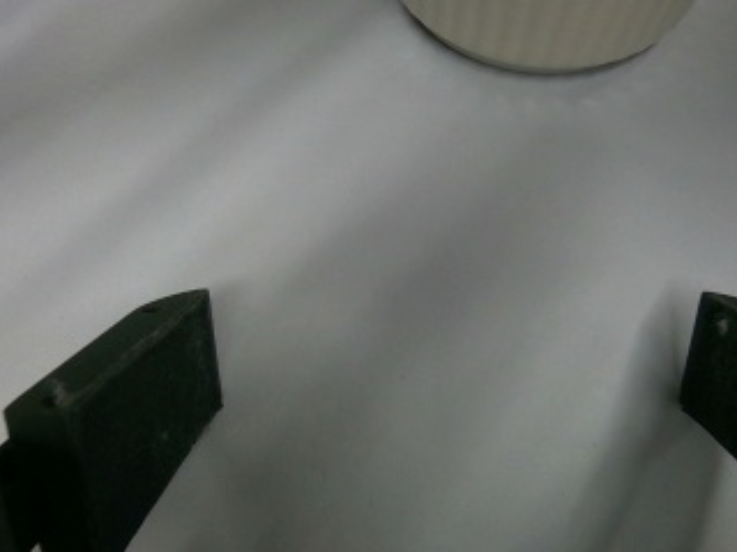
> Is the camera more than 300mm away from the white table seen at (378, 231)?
No
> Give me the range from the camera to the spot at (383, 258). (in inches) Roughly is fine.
Close to 4in.
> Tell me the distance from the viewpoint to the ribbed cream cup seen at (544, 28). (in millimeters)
108mm from the camera.
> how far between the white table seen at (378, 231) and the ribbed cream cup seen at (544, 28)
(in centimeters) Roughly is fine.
Estimated: 6cm.
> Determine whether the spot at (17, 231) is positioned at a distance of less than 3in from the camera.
No
